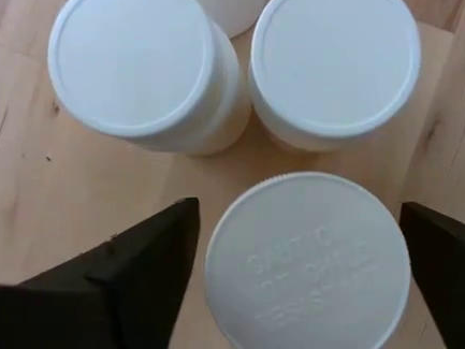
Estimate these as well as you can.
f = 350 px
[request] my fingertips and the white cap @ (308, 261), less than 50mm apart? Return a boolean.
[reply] True
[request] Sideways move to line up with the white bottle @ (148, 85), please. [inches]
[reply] 1.4in to the left
